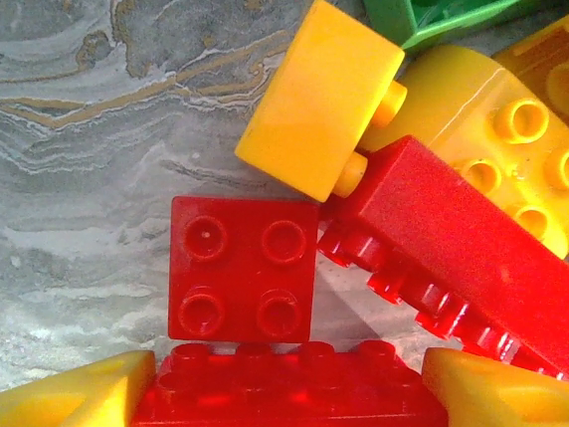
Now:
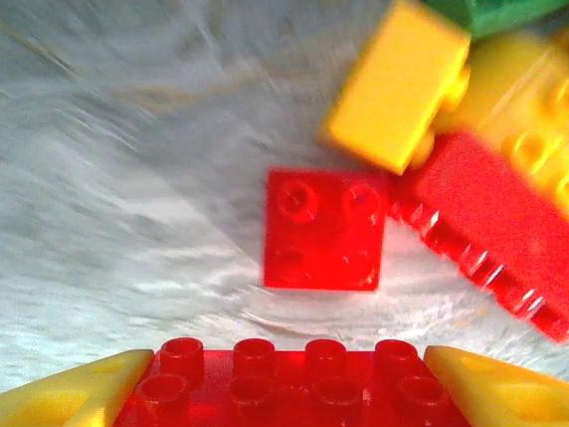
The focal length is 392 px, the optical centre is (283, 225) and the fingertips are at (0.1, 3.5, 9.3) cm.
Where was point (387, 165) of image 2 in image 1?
[310, 190]
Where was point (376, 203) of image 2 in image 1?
[302, 238]
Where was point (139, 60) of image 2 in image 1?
[32, 67]
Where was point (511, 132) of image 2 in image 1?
[460, 157]
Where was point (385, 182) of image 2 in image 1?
[312, 212]
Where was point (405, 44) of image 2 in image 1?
[327, 46]
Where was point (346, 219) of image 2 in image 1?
[268, 255]
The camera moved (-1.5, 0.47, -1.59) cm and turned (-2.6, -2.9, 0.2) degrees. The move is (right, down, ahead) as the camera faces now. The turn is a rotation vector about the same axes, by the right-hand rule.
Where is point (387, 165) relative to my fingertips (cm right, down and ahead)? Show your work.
In image 1: (310, 190)
Lens distortion: small
With the camera's turn undone = (310, 190) rotated by (2.6, 2.9, -0.2) degrees = (330, 172)
Shift in x = 330 - 387 = -57 px
Pixels from centre = 330 - 283 = 47 px
Depth = (focal length × move right - pixels from centre × move ahead) / shift = (392 × (-1.5) - 47 × (-1.59)) / (-57) = (-588 - (-74.73)) / (-57) = -513.27 / (-57) = 9.0 cm
Right of the camera = (x - centre x) × depth / focal length = (387 - 283) × 9.0 / 392 = 2.4 cm
Down from the camera = (y - centre y) × depth / focal length = (165 - 225) × 9.0 / 392 = -1.4 cm
From the fingertips = (right, down, depth) - fingertips = (2.4, -1.4, 9.0) - (0.1, 3.5, 9.3) = (2.3, -4.9, -0.3) cm
Between the fingers? no
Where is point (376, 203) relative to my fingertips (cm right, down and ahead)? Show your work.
In image 1: (302, 238)
Lens distortion: small
With the camera's turn undone = (302, 238) rotated by (2.6, 2.9, -0.2) degrees = (322, 220)
Shift in x = 322 - 376 = -54 px
Pixels from centre = 322 - 283 = 39 px
Depth = (focal length × move right - pixels from centre × move ahead) / shift = (392 × (-1.5) - 39 × (-1.59)) / (-54) = (-588 - (-62.01)) / (-54) = -525.99 / (-54) = 9.7 cm
Right of the camera = (x - centre x) × depth / focal length = (376 - 283) × 9.7 / 392 = 2.3 cm
Down from the camera = (y - centre y) × depth / focal length = (203 - 225) × 9.7 / 392 = -0.5 cm
From the fingertips = (right, down, depth) - fingertips = (2.3, -0.5, 9.7) - (0.1, 3.5, 9.3) = (2.2, -4.0, 0.4) cm
Between the fingers? no
